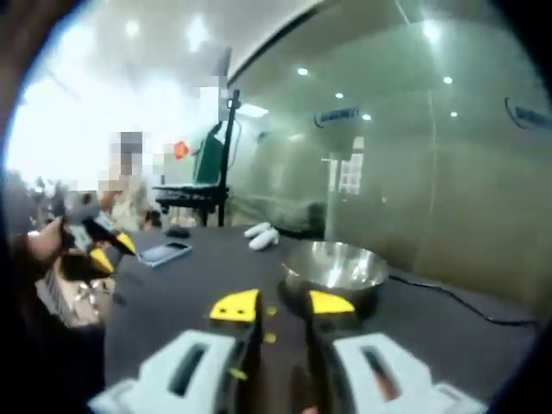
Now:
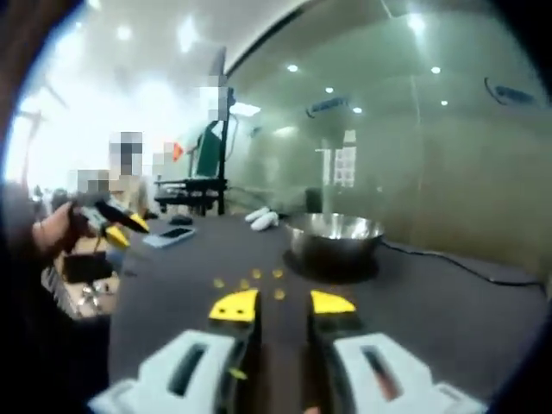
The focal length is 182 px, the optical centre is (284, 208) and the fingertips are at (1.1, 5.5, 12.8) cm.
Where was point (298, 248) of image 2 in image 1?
[294, 285]
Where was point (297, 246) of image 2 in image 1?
[292, 286]
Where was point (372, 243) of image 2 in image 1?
[373, 289]
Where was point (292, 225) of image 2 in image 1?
[289, 263]
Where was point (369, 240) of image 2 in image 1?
[370, 287]
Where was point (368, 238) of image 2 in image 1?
[369, 286]
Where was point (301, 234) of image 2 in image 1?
[296, 277]
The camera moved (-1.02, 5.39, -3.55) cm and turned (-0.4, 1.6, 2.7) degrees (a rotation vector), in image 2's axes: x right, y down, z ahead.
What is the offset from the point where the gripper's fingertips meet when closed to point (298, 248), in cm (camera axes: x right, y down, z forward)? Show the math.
In image 1: (294, 285)
Lens distortion: too large to triangulate
Estimated depth ≈ 30.4 cm
Right of the camera ≈ 2.5 cm
Down from the camera ≈ 6.9 cm
Offset = (right, down, depth) - fingertips = (2.5, 6.9, 30.4) - (1.1, 5.5, 12.8) = (1.4, 1.4, 17.6) cm
Between the fingers? no
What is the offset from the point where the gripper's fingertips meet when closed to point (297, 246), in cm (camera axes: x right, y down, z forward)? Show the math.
In image 1: (292, 286)
Lens distortion: too large to triangulate
Estimated depth ≈ 30.4 cm
Right of the camera = (x - centre x) × depth / focal length = (297 - 284) × 30.4 / 182 = 2.2 cm
Down from the camera = (y - centre y) × depth / focal length = (246 - 208) × 30.4 / 182 = 6.3 cm
Offset = (right, down, depth) - fingertips = (2.2, 6.3, 30.4) - (1.1, 5.5, 12.8) = (1.1, 0.8, 17.6) cm
Between the fingers? no
